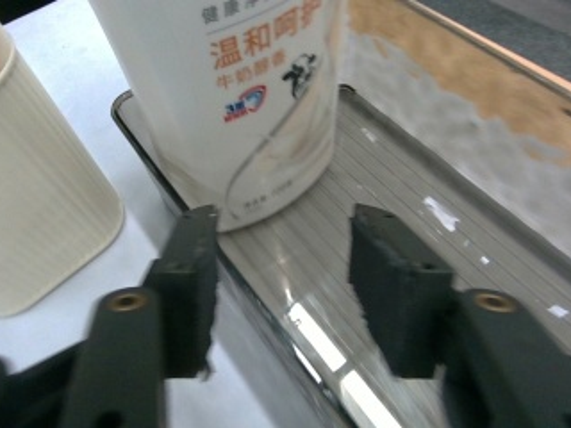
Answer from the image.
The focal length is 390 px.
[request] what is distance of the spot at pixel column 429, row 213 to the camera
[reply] about 22.4 centimeters
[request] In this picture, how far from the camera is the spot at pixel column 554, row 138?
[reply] about 18.1 centimeters
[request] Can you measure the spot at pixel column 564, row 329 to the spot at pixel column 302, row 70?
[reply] about 16.9 centimeters
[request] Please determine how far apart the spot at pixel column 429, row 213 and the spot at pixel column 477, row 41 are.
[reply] about 8.8 centimeters
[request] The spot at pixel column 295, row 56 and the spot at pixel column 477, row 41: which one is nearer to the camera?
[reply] the spot at pixel column 295, row 56
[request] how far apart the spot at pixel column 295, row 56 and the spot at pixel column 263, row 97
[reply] about 1.9 centimeters
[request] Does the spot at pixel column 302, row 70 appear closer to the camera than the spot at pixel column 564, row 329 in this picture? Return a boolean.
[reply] true
